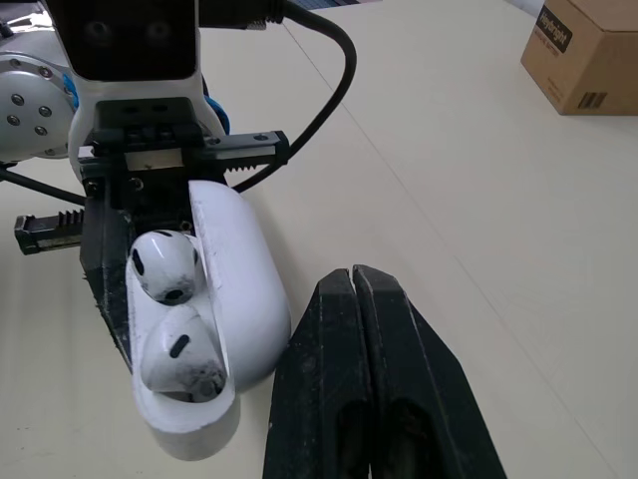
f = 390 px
The estimated depth of the surface at (576, 89) from the camera is forty-two centimetres.
Checking the surface at (609, 443) against the surface at (326, 349), the one with less depth is the surface at (326, 349).
Measured from the camera, the farther of the surface at (71, 221) and the surface at (367, 274) is the surface at (71, 221).
The picture puts the surface at (114, 212) at a depth of thirteen centimetres.
From where the picture was taken, the surface at (567, 26) is about forty-two centimetres away.
